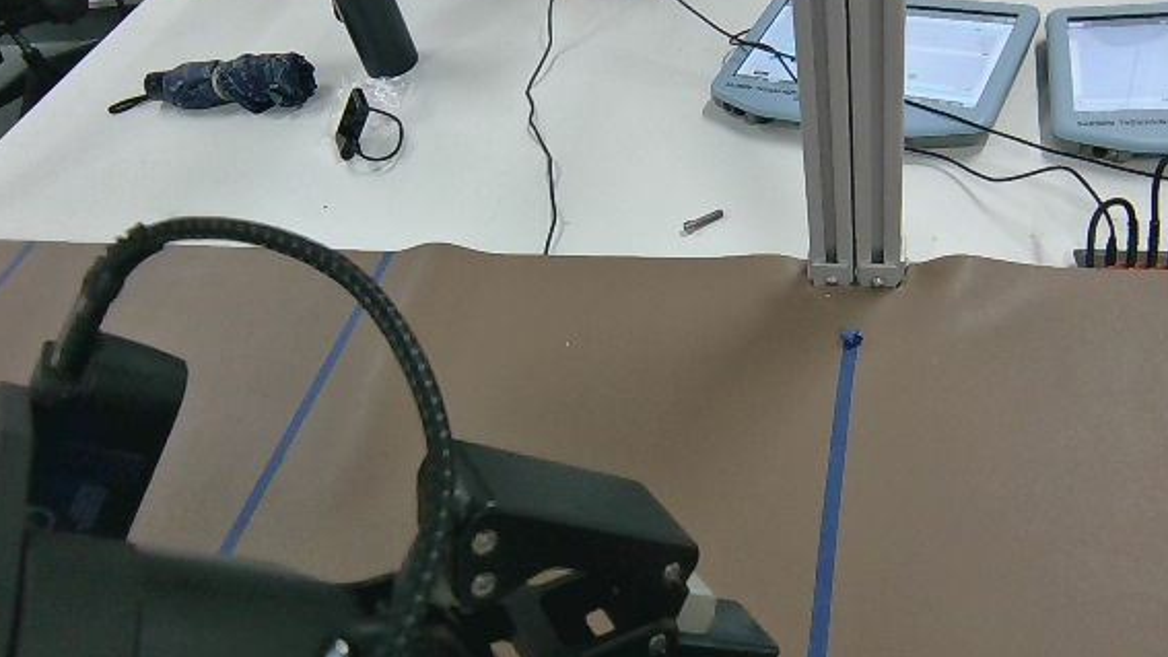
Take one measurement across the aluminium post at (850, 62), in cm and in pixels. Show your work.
Physical size ≈ 6.1 cm
Endpoints: (798, 62), (905, 62)
Apparent size = 905 − 798 = 107 px
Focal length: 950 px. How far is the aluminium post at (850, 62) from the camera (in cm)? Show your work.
Distance from the camera = focal length × physical size / apparent size = 950 × 6.1 / 107 = 54.2 cm
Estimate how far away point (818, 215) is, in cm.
64.9
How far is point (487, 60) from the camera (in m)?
1.211
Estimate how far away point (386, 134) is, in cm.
113.7
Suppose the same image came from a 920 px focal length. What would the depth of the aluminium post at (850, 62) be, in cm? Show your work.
Distance from the camera = focal length × physical size / apparent size = 920 × 6.1 / 107 = 52.4 cm
